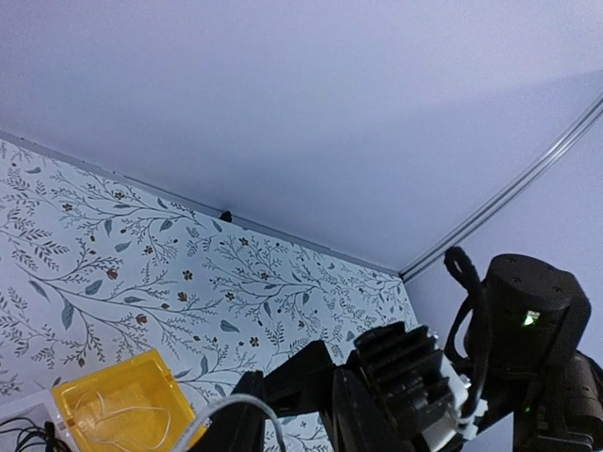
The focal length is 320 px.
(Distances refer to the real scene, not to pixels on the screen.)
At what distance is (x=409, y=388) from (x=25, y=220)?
0.48 meters

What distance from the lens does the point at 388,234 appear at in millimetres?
769

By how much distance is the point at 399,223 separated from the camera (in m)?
0.74

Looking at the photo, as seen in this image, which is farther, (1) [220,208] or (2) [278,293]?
(1) [220,208]

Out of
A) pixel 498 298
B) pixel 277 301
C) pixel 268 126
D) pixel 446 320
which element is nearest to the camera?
pixel 498 298

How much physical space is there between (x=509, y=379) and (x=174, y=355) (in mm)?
370

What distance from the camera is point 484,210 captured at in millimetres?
751

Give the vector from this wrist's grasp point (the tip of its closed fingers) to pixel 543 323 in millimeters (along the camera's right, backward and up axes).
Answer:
(130, -37, -3)

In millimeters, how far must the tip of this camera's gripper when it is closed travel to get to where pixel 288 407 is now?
110

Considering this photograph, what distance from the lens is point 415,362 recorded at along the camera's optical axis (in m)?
0.09

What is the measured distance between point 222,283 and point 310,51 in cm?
37.7

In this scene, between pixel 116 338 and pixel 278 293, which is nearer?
pixel 116 338

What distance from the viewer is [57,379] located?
25.6 centimetres

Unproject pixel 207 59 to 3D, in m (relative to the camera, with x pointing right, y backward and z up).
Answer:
(-0.127, -0.399, 0.227)

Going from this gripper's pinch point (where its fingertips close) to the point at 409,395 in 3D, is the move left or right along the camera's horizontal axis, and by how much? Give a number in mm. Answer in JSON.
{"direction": "right", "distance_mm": 34}

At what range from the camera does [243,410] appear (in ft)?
0.23

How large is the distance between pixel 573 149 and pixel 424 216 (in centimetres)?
44.8

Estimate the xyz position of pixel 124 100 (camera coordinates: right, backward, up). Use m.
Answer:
(-0.263, -0.414, 0.184)

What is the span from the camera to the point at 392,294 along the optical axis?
30.99 inches

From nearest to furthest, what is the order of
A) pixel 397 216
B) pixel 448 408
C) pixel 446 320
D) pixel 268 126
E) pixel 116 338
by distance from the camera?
1. pixel 448 408
2. pixel 116 338
3. pixel 268 126
4. pixel 397 216
5. pixel 446 320

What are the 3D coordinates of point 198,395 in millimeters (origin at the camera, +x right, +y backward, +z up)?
(-126, -352, -220)

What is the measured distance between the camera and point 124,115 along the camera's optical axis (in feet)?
1.42

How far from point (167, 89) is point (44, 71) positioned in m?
0.21

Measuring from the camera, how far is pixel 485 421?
153 mm

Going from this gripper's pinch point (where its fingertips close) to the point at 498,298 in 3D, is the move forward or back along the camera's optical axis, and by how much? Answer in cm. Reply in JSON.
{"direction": "forward", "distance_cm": 5.5}

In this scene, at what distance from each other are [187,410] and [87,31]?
48.6 centimetres

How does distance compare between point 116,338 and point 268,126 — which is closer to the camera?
point 116,338
